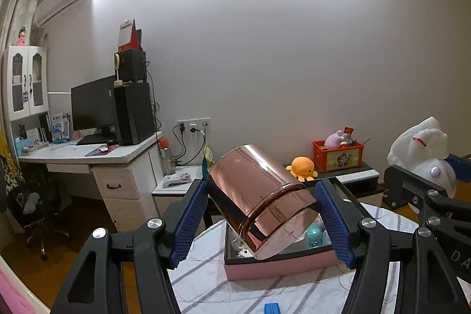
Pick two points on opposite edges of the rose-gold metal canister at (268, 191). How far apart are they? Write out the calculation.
True size ≈ 3.9 cm
Edge pixels: (227, 223), (291, 174)
Size in pixels = √((291 - 227)² + (223 - 174)²) = 81 px
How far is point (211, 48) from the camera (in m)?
1.282
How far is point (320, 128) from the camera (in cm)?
145.9
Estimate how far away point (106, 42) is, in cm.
119.1
